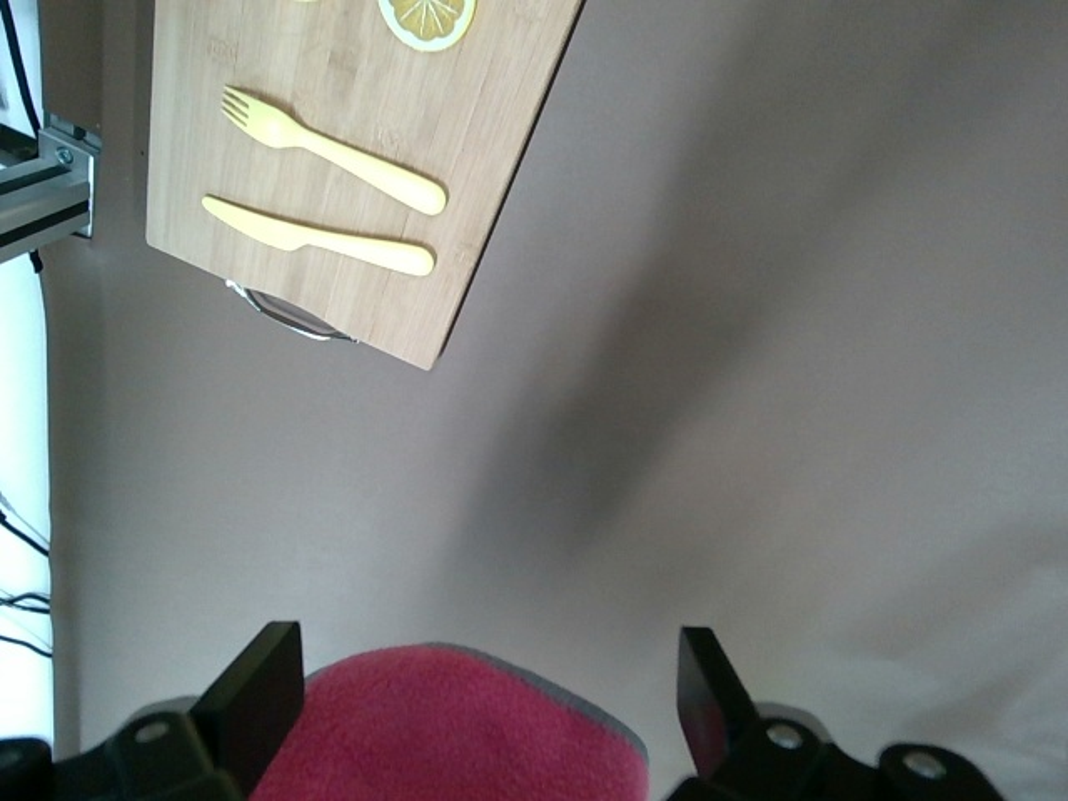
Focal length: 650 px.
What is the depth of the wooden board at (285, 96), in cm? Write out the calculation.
True size ≈ 24.4 cm
Endpoints: (156, 45), (508, 186)
Apparent size = √((508 - 156)² + (186 - 45)²) = 379 px
Depth = focal length · true size / apparent size = 650 · 24.4 / 379 = 41.8 cm
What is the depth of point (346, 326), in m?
0.502
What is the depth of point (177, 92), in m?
0.428
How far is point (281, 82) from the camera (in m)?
0.413
